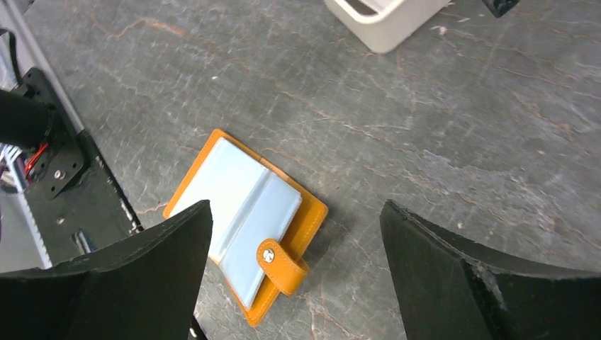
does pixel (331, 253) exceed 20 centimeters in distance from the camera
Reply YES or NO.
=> YES.
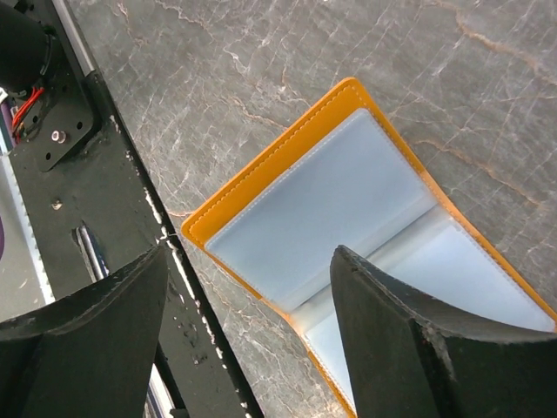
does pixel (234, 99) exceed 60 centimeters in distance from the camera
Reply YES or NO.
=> NO.
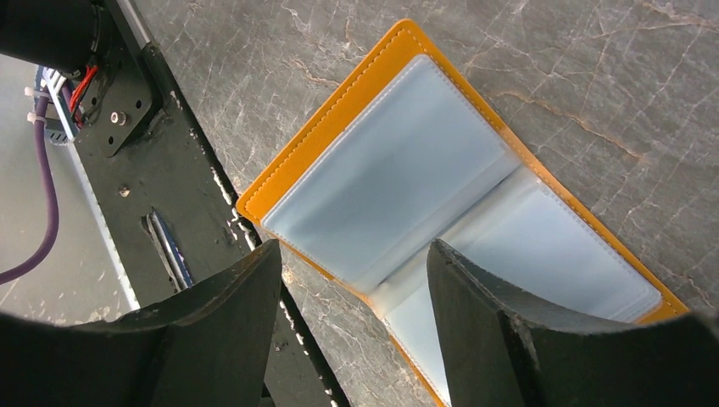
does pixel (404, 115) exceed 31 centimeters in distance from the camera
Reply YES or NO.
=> NO.
